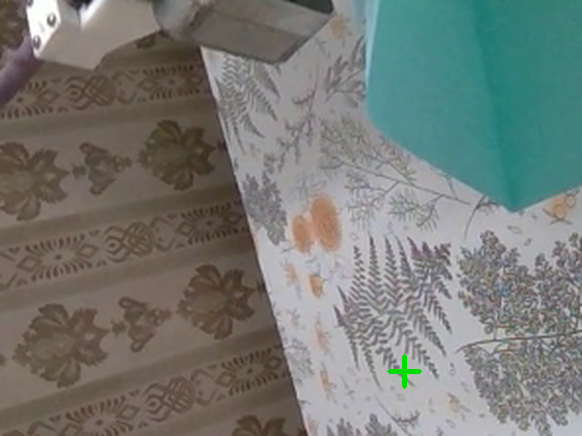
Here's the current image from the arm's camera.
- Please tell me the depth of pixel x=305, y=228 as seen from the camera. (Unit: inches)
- 22.7 inches
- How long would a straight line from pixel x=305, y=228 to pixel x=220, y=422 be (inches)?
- 8.7 inches
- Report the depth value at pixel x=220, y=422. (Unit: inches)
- 27.4 inches
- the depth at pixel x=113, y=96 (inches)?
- 28.1 inches
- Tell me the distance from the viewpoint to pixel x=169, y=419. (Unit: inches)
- 26.7 inches
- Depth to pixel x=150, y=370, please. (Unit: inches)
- 26.8 inches
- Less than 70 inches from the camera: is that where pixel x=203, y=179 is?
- yep
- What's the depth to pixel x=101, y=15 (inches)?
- 7.3 inches
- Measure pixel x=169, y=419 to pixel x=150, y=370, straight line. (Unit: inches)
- 1.8 inches
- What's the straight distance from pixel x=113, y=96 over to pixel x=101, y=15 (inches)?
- 21.4 inches
